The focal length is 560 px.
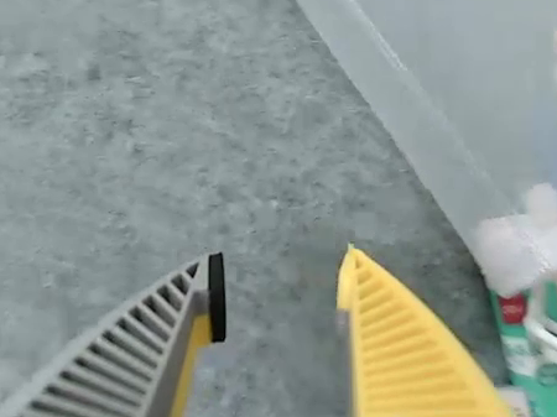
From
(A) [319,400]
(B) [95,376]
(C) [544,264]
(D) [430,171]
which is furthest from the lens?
(D) [430,171]

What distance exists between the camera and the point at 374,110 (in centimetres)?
21.0

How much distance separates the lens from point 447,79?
0.215 metres

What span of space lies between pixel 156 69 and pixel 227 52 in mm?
28

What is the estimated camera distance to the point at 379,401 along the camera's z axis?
0.090 metres

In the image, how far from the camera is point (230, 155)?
202mm

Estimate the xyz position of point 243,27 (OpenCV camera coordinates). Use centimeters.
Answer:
(-1.4, -7.0, 21.6)

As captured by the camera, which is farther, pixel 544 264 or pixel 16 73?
pixel 16 73

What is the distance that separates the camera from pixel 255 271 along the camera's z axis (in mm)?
193

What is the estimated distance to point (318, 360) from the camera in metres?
0.187

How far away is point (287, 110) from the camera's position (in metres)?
0.208

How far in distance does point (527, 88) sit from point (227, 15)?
116mm

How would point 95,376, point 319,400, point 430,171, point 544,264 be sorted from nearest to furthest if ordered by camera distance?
1. point 95,376
2. point 544,264
3. point 319,400
4. point 430,171

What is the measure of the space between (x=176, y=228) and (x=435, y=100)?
0.106 metres

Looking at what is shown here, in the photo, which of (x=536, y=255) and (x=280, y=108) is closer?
(x=536, y=255)

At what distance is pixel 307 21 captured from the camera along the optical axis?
0.715ft

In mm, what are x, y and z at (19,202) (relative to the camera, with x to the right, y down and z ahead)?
(-91, -2, 193)

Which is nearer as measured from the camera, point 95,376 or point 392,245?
point 95,376

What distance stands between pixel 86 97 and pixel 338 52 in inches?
3.81

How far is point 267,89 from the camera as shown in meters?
0.210

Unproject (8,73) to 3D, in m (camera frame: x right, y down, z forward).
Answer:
(-0.101, -0.050, 0.204)

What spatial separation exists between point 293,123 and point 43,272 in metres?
0.102

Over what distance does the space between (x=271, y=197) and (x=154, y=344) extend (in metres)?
0.104
